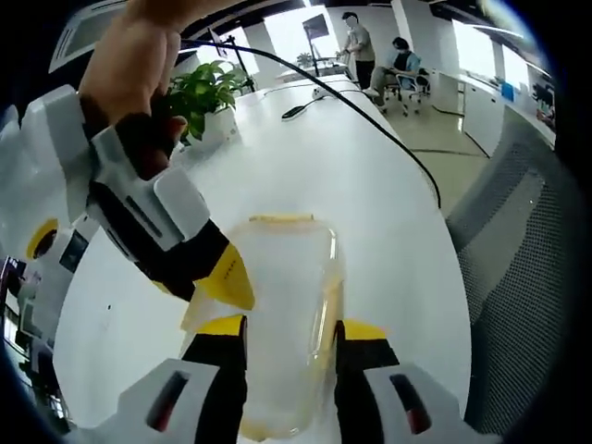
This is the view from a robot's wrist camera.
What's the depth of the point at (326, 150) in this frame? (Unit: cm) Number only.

38.3

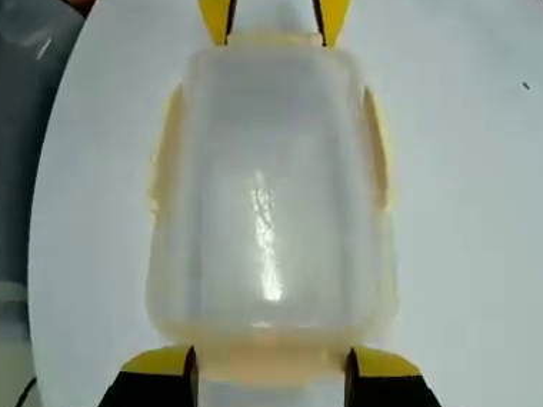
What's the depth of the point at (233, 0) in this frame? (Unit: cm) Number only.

15.1

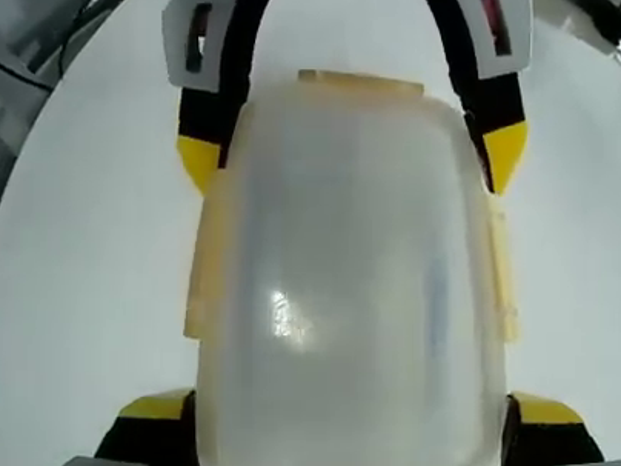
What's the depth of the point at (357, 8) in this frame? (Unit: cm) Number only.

29.9

